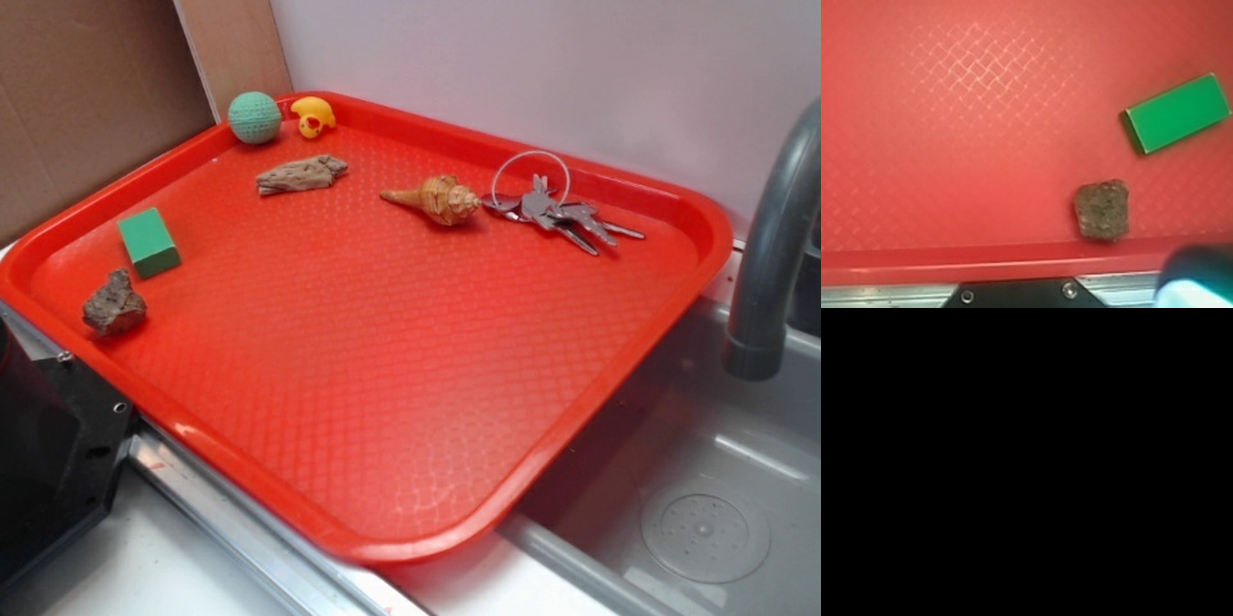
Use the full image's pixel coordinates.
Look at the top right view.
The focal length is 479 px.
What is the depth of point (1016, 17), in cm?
29.6
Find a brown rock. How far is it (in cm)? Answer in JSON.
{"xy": [1102, 210], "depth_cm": 26.0}
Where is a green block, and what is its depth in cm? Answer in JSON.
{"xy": [1177, 113], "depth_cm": 27.9}
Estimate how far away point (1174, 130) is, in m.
0.278
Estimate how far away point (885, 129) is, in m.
0.288
